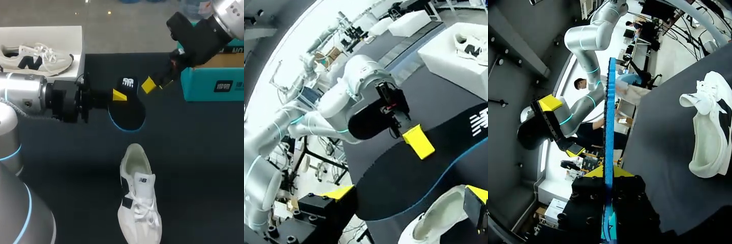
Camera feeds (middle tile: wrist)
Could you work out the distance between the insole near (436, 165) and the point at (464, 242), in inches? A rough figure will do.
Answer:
about 13 inches
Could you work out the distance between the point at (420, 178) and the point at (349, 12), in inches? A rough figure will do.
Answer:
about 188 inches
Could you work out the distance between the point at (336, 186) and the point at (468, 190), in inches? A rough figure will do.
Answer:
about 93 inches
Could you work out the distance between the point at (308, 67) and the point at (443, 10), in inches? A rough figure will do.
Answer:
about 160 inches
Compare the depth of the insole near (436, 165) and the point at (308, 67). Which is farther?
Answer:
the point at (308, 67)
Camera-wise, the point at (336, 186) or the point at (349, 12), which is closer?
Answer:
the point at (336, 186)
